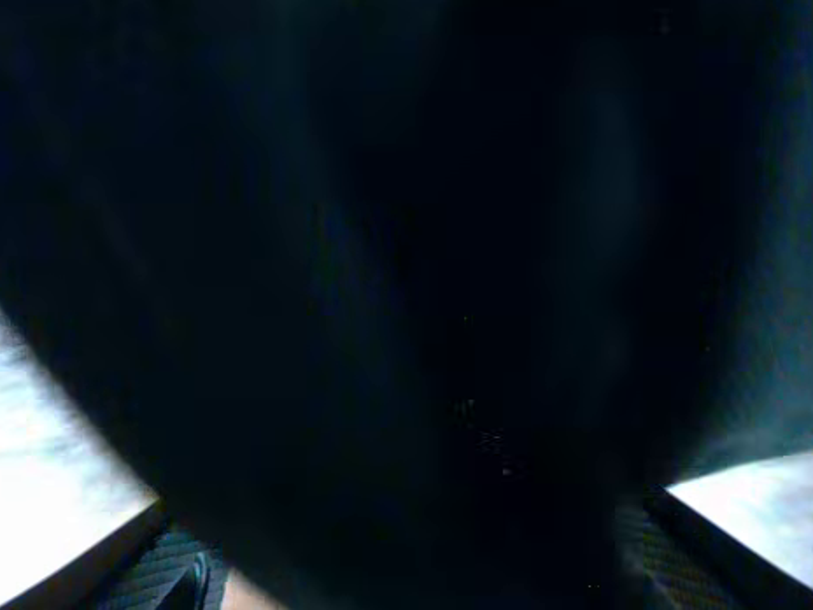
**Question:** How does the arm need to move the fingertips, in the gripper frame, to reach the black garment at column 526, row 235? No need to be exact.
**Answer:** right 0.02 m; up 0.04 m; forward 0.02 m

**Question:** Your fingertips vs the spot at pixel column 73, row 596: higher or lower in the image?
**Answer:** higher

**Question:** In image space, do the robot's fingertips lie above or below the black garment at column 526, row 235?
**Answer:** below

